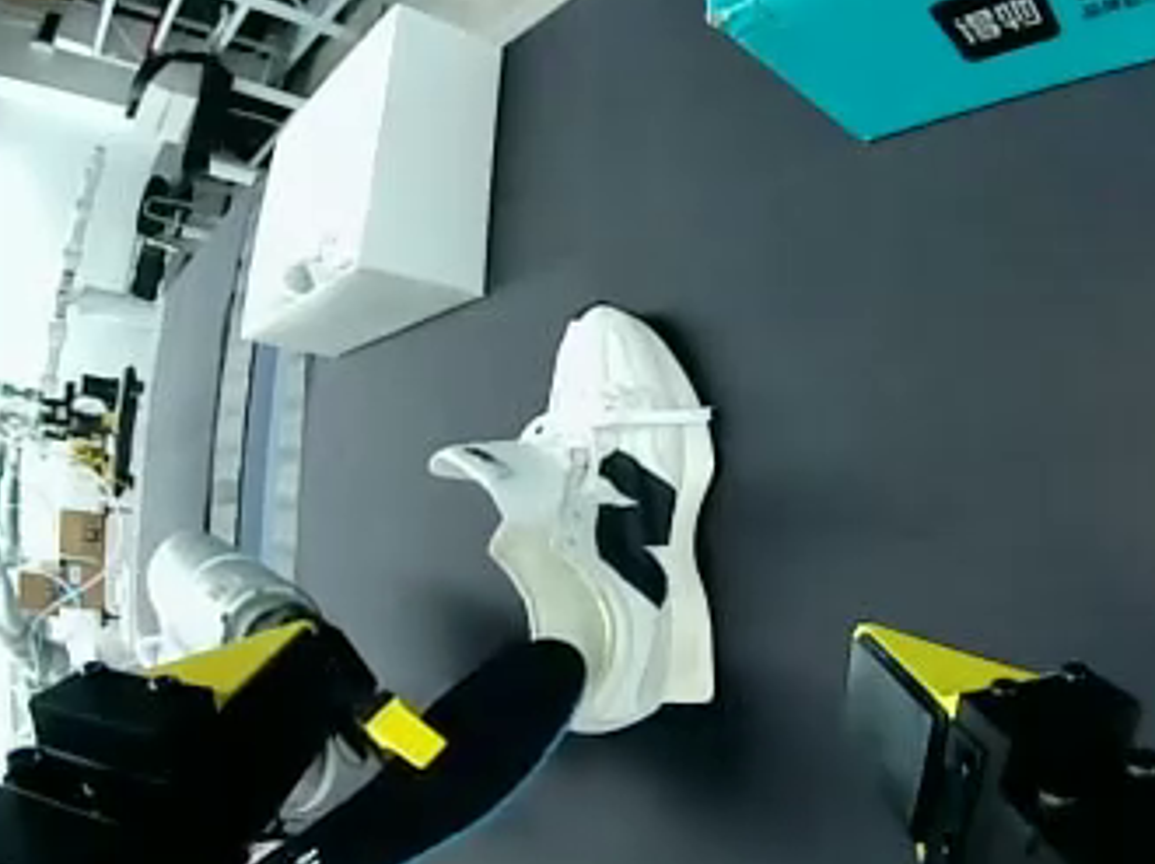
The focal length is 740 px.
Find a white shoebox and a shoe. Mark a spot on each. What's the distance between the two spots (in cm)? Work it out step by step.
White shoebox: pixel (376, 194), depth: about 64.2 cm
Shoe: pixel (600, 487), depth: about 44.5 cm
Offset across the image: about 30.9 cm
Depth offset = 64.2 - 44.5 = 19.7 cm
Total distance = sqrt(offset across the image^2 + depth offset^2) = sqrt(30.9^2 + 19.7^2) = 36.6 cm
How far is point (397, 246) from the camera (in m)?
0.657
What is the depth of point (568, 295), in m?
0.624
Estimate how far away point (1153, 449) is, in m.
0.276
